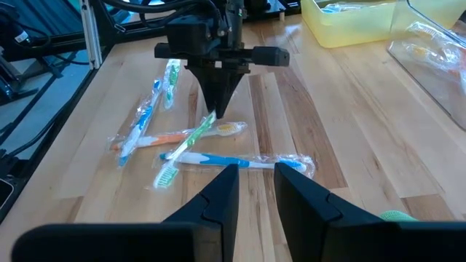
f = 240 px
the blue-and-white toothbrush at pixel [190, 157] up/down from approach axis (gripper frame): 8 cm down
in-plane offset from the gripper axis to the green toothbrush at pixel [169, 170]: 10 cm to the left, then 9 cm down
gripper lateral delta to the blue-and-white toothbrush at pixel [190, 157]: 7 cm to the left
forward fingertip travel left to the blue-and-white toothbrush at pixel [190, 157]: 17 cm
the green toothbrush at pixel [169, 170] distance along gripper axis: 16 cm
